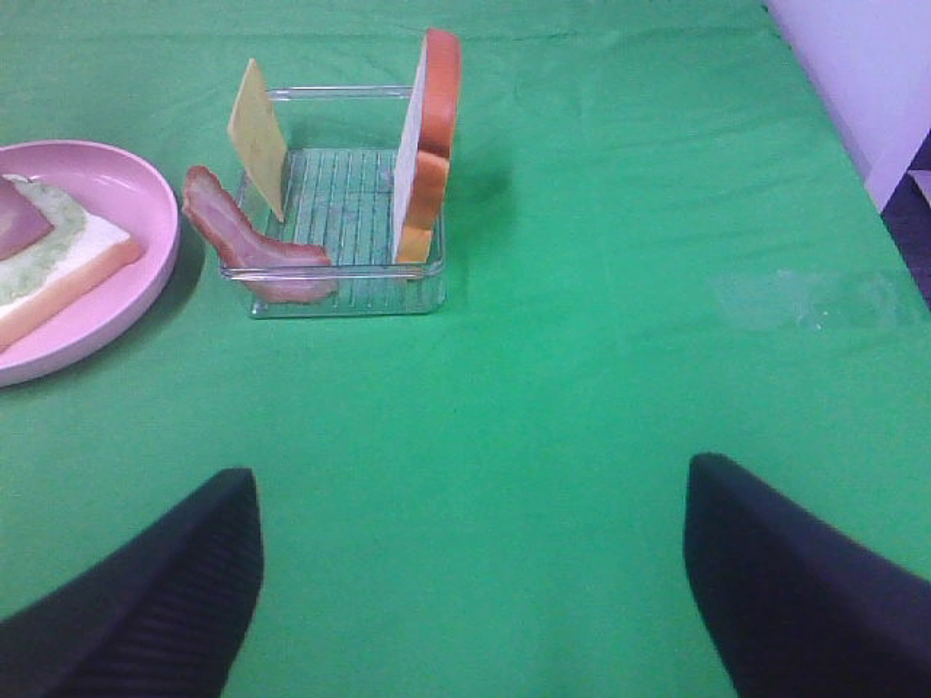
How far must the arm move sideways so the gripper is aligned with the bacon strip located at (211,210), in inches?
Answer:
5.5 left
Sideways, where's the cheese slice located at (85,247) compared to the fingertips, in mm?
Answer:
236 left
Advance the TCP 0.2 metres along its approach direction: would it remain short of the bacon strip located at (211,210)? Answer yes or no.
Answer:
Yes.
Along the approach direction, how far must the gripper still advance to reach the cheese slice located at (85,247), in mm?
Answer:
360
